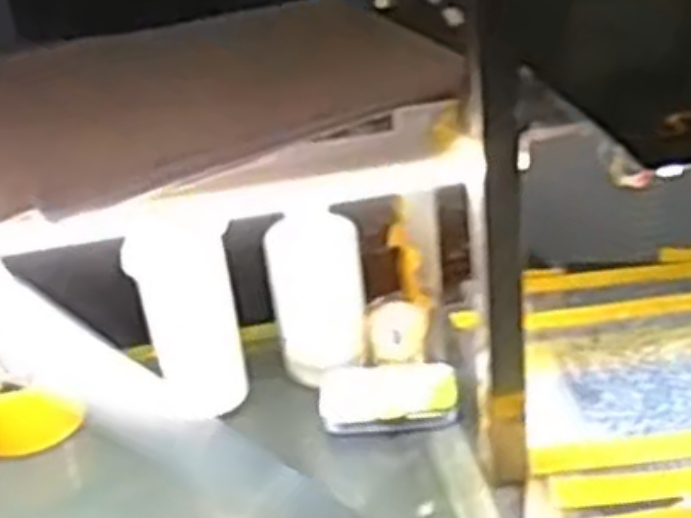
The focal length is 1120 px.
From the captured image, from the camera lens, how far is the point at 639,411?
35.27 inches

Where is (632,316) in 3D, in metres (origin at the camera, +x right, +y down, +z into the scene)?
(0.271, 0.054, 1.040)

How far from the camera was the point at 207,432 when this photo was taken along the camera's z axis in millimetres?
974

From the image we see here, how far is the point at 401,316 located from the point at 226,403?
0.165 m

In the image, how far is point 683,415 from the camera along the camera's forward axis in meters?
0.891

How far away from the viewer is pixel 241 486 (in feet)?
3.210

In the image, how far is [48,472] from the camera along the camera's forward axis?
0.947 meters

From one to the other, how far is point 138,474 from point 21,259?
0.693 ft

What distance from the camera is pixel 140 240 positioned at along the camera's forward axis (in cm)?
90.2

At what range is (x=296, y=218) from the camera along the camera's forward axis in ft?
3.074

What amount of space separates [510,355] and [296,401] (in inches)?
9.60

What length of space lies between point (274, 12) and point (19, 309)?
0.301m

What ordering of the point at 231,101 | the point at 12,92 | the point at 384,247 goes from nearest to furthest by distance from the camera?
the point at 12,92
the point at 231,101
the point at 384,247

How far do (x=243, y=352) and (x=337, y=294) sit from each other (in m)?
0.092

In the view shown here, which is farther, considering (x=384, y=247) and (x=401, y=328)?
(x=384, y=247)

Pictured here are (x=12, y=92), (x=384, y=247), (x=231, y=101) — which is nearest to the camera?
(x=12, y=92)

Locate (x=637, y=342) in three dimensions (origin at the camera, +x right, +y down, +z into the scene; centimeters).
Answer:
(26.5, 7.5, 99.7)

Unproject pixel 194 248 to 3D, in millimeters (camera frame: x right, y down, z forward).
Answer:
(-117, -7, 920)

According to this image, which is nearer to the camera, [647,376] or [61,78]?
[61,78]

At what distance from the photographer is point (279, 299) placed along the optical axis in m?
0.965

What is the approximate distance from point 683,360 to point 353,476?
307mm

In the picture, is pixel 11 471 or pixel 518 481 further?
pixel 11 471

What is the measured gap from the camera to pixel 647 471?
32.89 inches
